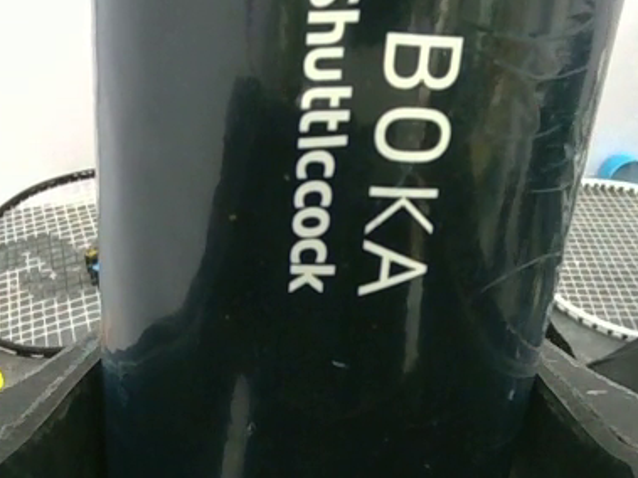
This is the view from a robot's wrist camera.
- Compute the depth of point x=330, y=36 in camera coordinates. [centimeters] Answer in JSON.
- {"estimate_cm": 6.9}
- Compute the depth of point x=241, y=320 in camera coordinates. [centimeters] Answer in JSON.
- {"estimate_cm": 8.1}
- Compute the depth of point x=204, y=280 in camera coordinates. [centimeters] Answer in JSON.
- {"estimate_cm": 8.1}
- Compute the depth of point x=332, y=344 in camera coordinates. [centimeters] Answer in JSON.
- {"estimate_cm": 8.0}
